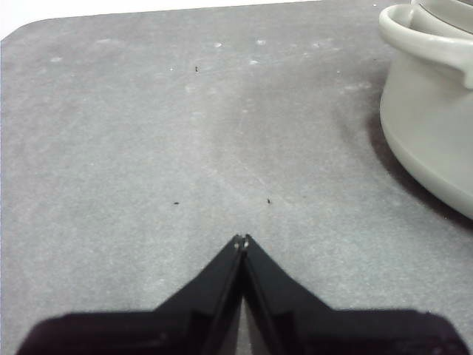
**Operator check: the lid left or right of TCP?**
Pretty sure it's right.

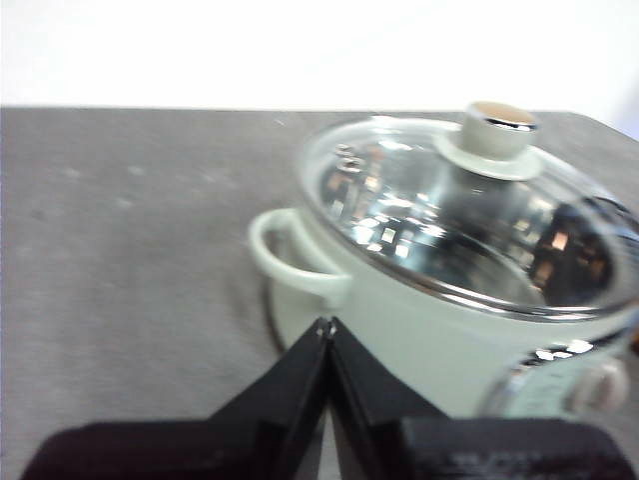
**Operator check: the knob at (x=602, y=387) left or right of TCP?**
Pretty sure it's right.

